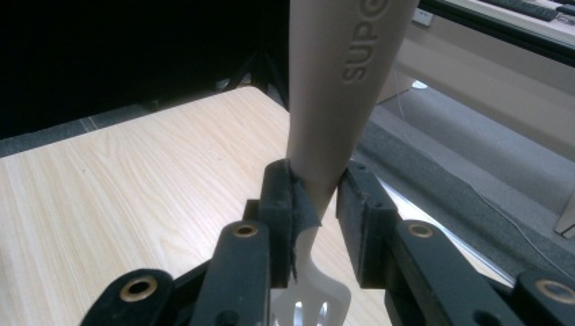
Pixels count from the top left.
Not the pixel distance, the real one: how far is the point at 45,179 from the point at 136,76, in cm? 68.4 cm
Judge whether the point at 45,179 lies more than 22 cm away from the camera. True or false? True
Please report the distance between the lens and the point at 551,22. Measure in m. 1.182 m
